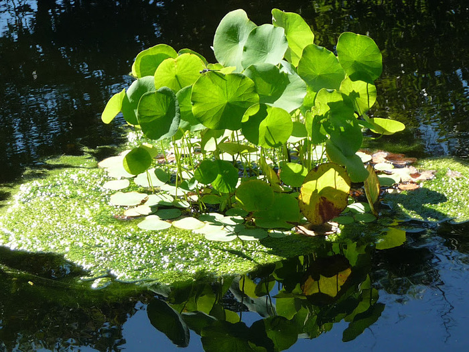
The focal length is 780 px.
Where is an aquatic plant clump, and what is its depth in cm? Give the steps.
Location: (248, 129)
Edge pixels: (108, 172), (374, 92)
Size in pixels = √((374 − 108)² + (172 − 92)²) = 278 px
Physical size ≈ 92.1 cm
Depth = focal length × physical size ÷ size in pixels = 780 × 92.1 ÷ 278 = 258.4 cm
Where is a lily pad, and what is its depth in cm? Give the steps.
Location: (324, 193)
Edge pixels: (310, 222), (338, 165)
Size in pixels = √((338 − 310)² + (222 − 165)²) = 64 px
Physical size ≈ 20.3 cm
Depth = focal length × physical size ÷ size in pixels = 780 × 20.3 ÷ 64 = 247.4 cm
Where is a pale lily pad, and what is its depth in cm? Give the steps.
Location: (127, 198)
Edge pixels: (110, 200), (147, 196)
Size in pixels = √((147 − 110)² + (200 − 196)²) = 37 px
Physical size ≈ 13.6 cm
Depth = focal length × physical size ÷ size in pixels = 780 × 13.6 ÷ 37 = 286.7 cm
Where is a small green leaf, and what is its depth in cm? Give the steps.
Location: (232, 38)
Edge pixels: (225, 66), (240, 9)
Size in pixels = √((240 − 225)² + (66 − 9)²) = 59 px
Physical size ≈ 20.4 cm
Depth = focal length × physical size ÷ size in pixels = 780 × 20.4 ÷ 59 = 269.7 cm
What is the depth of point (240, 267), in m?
2.391
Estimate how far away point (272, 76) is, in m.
2.523
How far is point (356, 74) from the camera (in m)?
2.601
